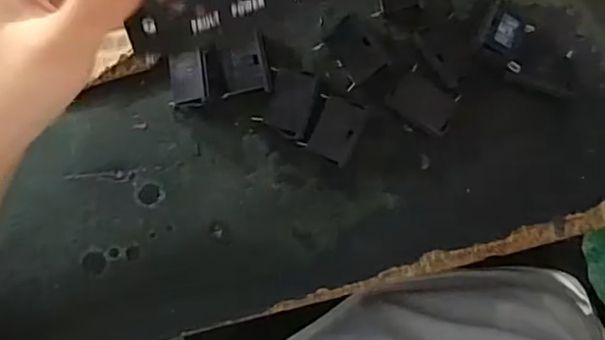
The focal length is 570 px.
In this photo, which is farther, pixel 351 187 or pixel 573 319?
pixel 573 319

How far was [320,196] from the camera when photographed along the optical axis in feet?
1.01

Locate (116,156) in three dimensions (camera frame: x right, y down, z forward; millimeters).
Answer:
(-98, -8, 307)

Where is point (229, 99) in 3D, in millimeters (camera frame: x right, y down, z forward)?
(-38, -38, 305)

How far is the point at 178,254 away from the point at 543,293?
291 millimetres

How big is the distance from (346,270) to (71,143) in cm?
16.0

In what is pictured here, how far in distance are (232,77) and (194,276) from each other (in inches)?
4.17

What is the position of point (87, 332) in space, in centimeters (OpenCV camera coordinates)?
(-10.8, 8.2, 30.2)

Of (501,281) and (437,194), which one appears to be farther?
(501,281)

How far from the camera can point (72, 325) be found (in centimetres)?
30.2

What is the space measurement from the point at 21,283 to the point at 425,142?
221 millimetres

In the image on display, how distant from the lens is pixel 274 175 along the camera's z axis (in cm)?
30.7

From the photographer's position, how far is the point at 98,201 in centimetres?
30.6

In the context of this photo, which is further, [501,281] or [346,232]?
[501,281]

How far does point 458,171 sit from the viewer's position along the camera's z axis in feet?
0.99

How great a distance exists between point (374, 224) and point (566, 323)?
8.33 inches

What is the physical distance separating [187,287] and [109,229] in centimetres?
5.1

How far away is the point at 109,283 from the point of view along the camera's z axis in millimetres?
304

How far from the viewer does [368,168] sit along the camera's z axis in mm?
307

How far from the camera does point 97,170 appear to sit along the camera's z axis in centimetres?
30.6

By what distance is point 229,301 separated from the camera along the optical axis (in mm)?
305
